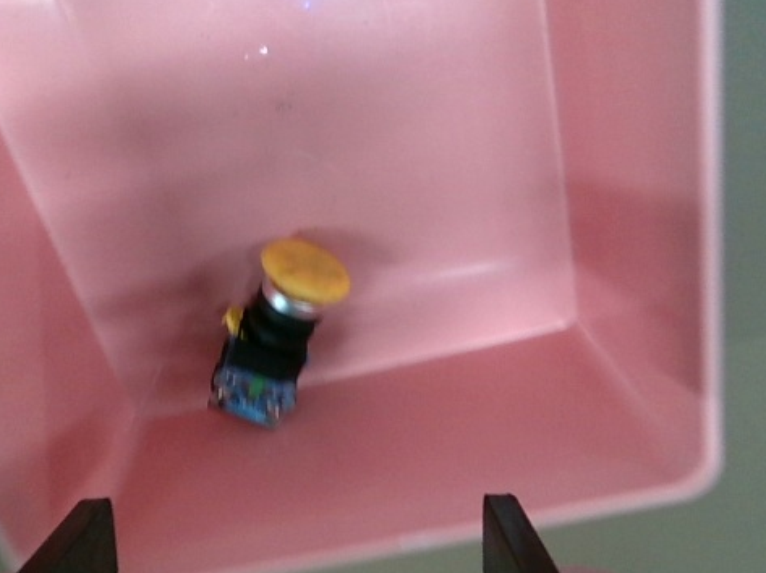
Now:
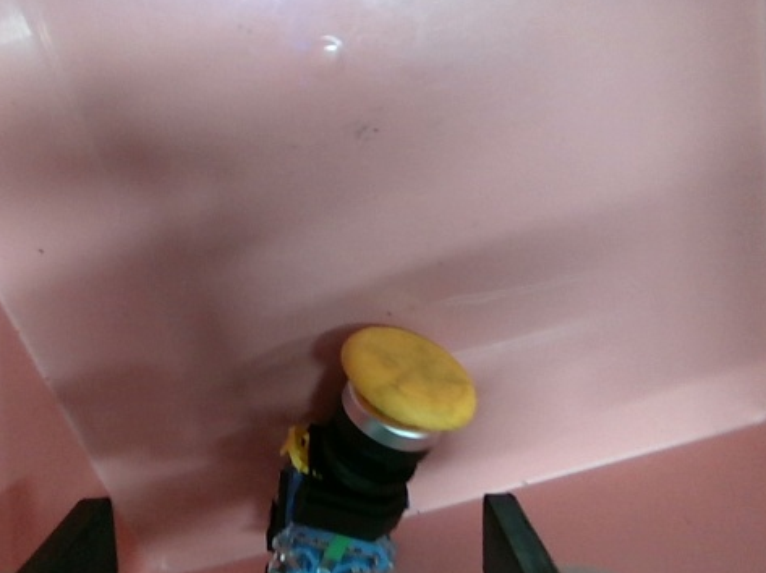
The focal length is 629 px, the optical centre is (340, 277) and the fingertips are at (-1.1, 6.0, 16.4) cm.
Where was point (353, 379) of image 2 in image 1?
[267, 270]
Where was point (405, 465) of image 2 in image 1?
[303, 330]
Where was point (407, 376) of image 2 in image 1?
[300, 266]
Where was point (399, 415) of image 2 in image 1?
[294, 292]
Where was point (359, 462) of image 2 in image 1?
[272, 328]
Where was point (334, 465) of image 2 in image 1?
[256, 331]
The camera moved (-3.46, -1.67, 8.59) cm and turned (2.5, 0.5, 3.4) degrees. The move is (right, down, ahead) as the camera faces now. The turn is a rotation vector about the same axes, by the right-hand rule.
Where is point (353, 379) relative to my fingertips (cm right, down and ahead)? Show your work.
Match in image 1: (267, 270)
Lens distortion: small
Corrected for the turn = (267, 270) rotated by (-2.5, -0.5, -3.4) degrees = (262, 302)
Disparity in x = 262 - 353 = -91 px
Pixels from centre = 262 - 340 = -78 px
Depth = (focal length × move right - pixels from centre × move ahead) / disparity = (629 × (-3.46) - (-78) × 8.59) / (-91) = (-2176.34 - (-670.02)) / (-91) = -1506.32 / (-91) = 16.6 cm
Right of the camera = (x - centre x) × depth / focal length = (353 - 340) × 16.6 / 629 = 0.3 cm
Down from the camera = (y - centre y) × depth / focal length = (379 - 277) × 16.6 / 629 = 2.7 cm
Offset = (right, down, depth) - fingertips = (0.3, 2.7, 16.6) - (-1.1, 6.0, 16.4) = (1.4, -3.3, 0.2) cm
If I closed now, would that point be between the fingertips? no
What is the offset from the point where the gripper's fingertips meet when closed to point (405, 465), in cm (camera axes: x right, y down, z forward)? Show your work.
Match in image 1: (303, 330)
Lens distortion: small
Corrected for the turn = (303, 330) rotated by (-2.5, -0.5, -3.4) degrees = (301, 360)
Disparity in y = 360 - 465 = -105 px
Pixels from centre = 360 - 277 = 83 px
Depth = (focal length × move down - pixels from centre × move ahead) / disparity = (629 × (-1.67) - 83 × 8.59) / (-105) = (-1050.43 - 712.97) / (-105) = -1763.4 / (-105) = 16.8 cm
Right of the camera = (x - centre x) × depth / focal length = (405 - 340) × 16.8 / 629 = 1.7 cm
Down from the camera = (y - centre y) × depth / focal length = (465 - 277) × 16.8 / 629 = 5.0 cm
Offset = (right, down, depth) - fingertips = (1.7, 5.0, 16.8) - (-1.1, 6.0, 16.4) = (2.8, -1.0, 0.4) cm
If I closed now, would that point be between the fingertips? maybe
